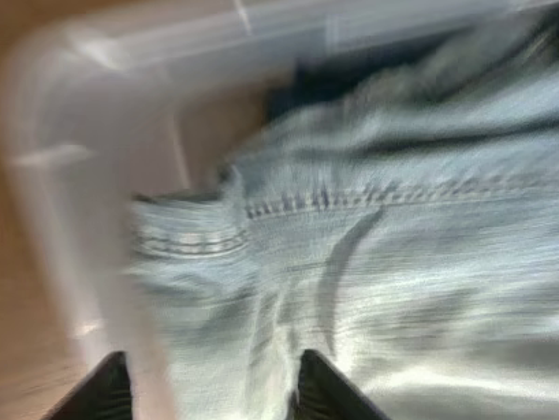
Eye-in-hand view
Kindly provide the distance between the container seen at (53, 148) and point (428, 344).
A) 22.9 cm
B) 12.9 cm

A

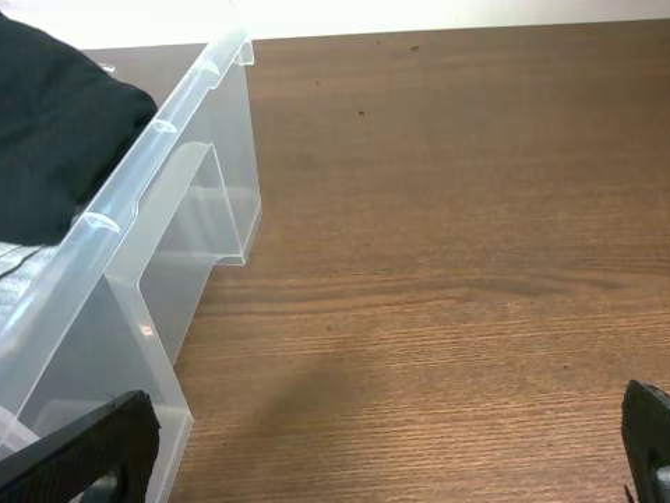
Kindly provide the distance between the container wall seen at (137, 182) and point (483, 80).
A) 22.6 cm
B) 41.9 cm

B

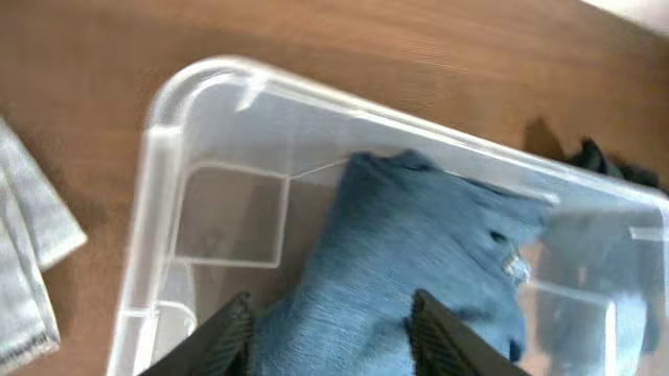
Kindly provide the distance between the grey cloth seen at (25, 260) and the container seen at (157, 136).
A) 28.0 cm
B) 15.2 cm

B

